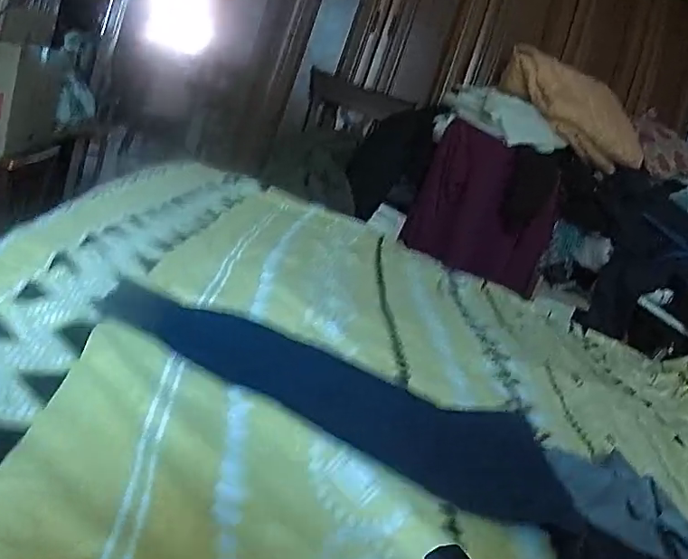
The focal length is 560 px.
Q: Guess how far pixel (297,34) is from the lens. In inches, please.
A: 88.1 inches
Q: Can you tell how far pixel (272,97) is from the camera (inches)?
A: 88.9 inches
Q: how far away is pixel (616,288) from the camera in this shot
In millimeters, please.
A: 1852 millimeters
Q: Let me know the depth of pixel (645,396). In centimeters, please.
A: 153.6 centimeters
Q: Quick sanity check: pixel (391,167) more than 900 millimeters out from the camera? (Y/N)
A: Y
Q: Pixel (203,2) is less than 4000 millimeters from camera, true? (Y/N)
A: Y
